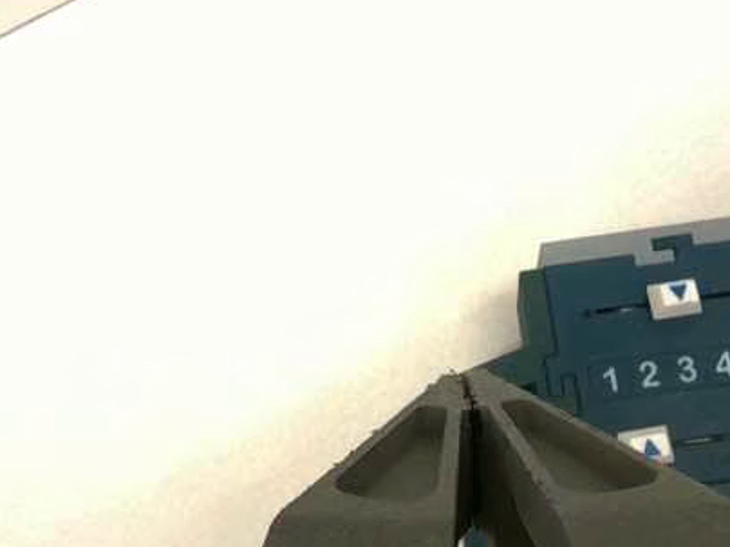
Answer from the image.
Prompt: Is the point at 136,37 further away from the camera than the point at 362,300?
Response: Yes

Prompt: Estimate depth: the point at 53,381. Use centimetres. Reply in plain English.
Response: Approximately 44.5 centimeters.

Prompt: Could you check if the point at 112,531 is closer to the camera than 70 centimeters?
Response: Yes

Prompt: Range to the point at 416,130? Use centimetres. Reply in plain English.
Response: The point at 416,130 sits about 44.4 centimeters away.

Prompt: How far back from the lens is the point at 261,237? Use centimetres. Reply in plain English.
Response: 44.4 centimeters.

